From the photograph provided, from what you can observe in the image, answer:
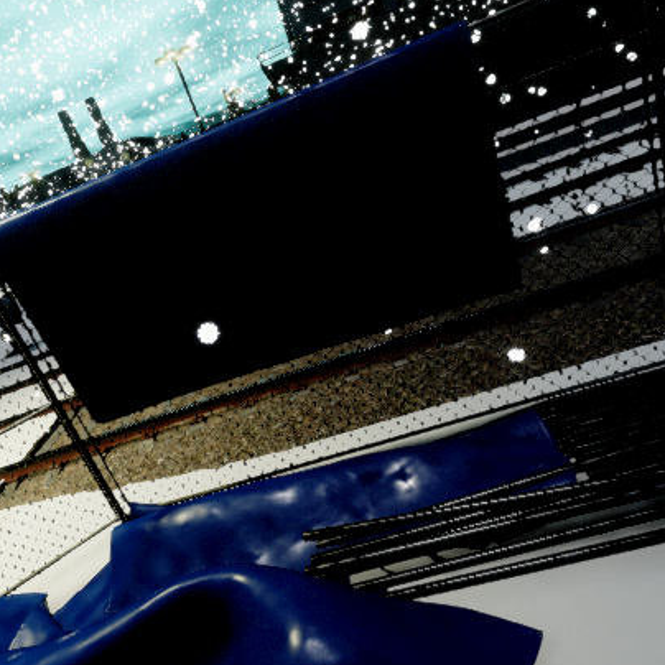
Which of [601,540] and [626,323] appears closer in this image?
[601,540]

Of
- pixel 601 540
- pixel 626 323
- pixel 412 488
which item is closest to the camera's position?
pixel 601 540

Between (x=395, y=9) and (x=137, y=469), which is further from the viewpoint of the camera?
(x=395, y=9)

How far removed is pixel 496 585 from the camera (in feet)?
11.3

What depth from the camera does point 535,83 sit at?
624 inches

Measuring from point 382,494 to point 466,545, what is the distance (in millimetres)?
763

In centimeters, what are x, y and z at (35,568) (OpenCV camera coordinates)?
(-306, 244, 496)

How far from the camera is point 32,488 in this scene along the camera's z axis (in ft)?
21.5

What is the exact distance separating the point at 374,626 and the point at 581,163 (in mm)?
11653

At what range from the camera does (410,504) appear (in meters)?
4.20

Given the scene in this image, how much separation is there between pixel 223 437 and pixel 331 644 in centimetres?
367

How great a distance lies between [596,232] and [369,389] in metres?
4.39

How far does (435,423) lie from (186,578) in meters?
2.81

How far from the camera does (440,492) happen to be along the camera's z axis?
4.21 meters

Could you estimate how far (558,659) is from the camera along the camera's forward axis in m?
2.93

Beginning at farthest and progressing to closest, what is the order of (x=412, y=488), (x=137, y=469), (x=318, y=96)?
1. (x=137, y=469)
2. (x=412, y=488)
3. (x=318, y=96)

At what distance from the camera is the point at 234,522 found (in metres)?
4.21

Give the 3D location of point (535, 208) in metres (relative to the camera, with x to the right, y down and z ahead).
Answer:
(3.57, -2.22, 10.22)

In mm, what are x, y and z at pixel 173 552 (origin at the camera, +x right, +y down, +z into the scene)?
(-1328, 1829, 4167)

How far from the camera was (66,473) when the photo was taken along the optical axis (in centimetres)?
659

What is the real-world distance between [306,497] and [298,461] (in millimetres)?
1045

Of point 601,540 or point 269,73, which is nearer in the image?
point 601,540

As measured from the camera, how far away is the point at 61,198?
395cm
